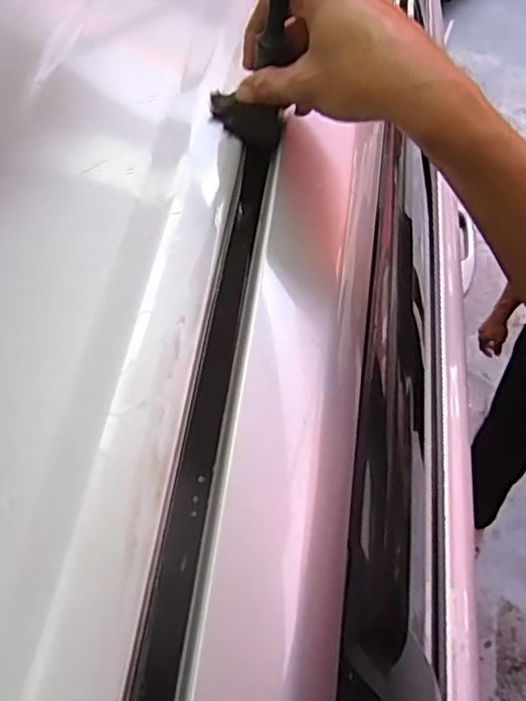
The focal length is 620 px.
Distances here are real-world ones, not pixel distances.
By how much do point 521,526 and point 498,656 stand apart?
0.413 m

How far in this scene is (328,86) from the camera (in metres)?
0.340

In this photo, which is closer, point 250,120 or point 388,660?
point 250,120

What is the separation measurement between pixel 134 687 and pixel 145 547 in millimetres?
53

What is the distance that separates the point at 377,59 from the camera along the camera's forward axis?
1.057ft

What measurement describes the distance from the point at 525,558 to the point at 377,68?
2009 millimetres

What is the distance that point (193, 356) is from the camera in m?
0.326

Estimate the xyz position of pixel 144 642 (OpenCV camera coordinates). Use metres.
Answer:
(-0.050, 0.121, 0.263)

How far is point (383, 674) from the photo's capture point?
0.608 metres

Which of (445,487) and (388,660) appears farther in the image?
(445,487)

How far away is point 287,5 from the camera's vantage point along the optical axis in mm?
361

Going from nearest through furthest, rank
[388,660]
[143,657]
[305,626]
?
1. [143,657]
2. [305,626]
3. [388,660]

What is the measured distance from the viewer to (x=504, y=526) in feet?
7.042

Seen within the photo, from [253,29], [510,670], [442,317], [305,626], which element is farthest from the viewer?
[510,670]

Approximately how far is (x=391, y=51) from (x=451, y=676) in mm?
668

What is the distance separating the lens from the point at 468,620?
773mm

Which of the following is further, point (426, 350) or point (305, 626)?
point (426, 350)

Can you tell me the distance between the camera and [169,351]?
0.325 metres

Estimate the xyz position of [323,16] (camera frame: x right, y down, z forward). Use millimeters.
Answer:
(34, -187, 333)

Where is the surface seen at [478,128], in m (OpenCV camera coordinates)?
(0.110, -0.115, 0.316)

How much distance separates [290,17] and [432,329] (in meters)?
0.569

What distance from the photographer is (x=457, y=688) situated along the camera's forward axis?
0.726m

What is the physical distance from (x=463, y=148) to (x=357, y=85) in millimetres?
66
